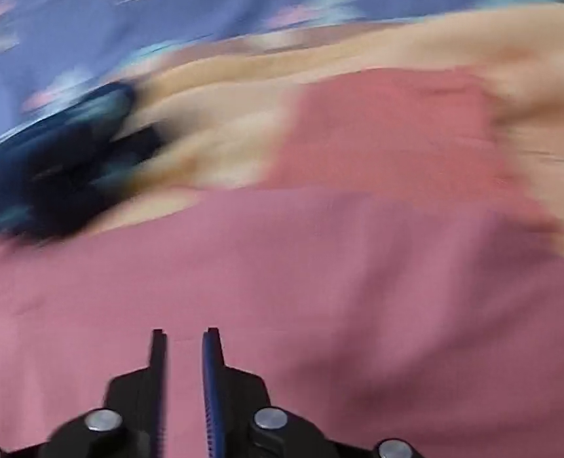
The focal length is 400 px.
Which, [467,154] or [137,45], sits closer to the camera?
[467,154]

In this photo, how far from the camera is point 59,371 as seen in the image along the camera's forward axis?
0.624 ft

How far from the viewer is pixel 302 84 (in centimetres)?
42.8

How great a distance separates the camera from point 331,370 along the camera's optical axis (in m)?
0.159

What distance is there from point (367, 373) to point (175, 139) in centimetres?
32.3

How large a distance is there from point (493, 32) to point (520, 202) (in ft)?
0.933

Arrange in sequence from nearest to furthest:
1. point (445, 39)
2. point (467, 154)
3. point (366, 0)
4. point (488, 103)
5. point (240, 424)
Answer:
1. point (240, 424)
2. point (467, 154)
3. point (488, 103)
4. point (445, 39)
5. point (366, 0)

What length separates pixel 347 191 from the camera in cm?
22.1

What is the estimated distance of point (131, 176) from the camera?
1.145 feet

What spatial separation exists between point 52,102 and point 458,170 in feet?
2.838

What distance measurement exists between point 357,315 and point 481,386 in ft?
0.209

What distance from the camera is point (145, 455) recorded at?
66 mm

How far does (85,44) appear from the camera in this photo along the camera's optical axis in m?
0.787

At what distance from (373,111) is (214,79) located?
0.218m

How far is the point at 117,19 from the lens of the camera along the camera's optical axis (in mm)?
768

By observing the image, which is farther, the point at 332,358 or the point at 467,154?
the point at 467,154

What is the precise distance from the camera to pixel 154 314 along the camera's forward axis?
204 mm

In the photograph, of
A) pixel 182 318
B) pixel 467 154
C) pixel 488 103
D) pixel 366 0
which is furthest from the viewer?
pixel 366 0

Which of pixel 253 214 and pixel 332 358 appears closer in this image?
pixel 332 358

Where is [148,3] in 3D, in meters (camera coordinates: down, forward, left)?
(-0.503, 0.754, 0.268)

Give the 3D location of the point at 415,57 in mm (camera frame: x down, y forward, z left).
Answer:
(-187, 406, -158)

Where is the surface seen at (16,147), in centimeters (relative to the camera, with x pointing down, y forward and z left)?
(-6.8, 26.4, 20.7)

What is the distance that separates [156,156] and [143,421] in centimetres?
33.4
